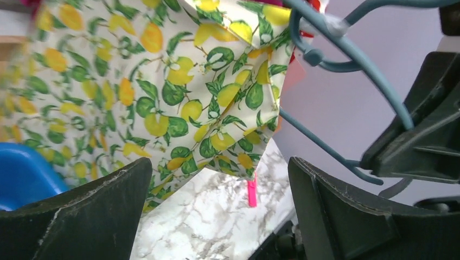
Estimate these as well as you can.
Do I correct left or right to get aligned with the lemon-print cloth skirt? Tell me briefly.
Answer:
Left for the lemon-print cloth skirt.
